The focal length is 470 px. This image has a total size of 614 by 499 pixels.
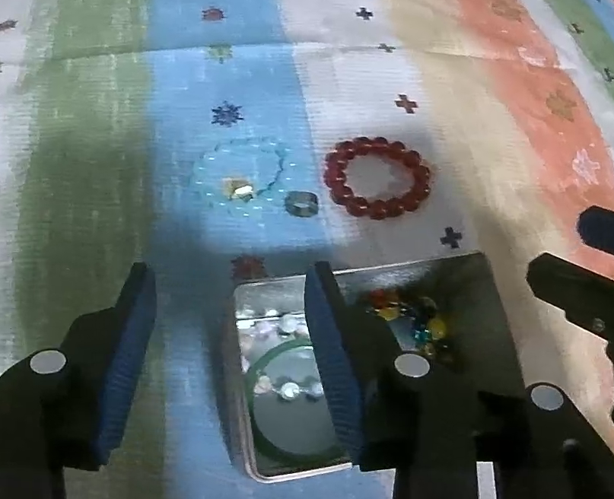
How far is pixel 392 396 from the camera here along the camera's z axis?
0.082 metres

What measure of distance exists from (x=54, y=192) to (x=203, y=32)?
184 mm

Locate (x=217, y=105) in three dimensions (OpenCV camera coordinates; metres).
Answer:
(-0.064, -0.104, 0.324)

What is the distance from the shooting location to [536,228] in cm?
34.1

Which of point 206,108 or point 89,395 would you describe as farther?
point 206,108

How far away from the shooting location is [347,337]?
96 millimetres

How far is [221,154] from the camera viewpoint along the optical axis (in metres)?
0.309

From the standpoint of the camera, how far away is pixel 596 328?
0.136 meters

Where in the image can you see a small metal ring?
(300, 203)

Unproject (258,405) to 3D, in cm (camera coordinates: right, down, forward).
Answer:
(-2.4, 8.8, 25.0)

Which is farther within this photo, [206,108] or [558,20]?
[558,20]

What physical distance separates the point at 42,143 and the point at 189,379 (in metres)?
0.188

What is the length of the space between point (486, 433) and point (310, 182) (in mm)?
256

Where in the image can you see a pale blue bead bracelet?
(243, 174)

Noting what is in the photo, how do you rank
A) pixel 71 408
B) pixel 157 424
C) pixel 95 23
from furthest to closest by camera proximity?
pixel 95 23, pixel 157 424, pixel 71 408

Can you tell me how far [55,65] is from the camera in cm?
30.4

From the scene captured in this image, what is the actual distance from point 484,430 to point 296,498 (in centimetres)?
19.1

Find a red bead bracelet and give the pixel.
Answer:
(376,179)

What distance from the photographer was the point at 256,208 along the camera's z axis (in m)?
0.300

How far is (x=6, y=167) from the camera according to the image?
0.265m
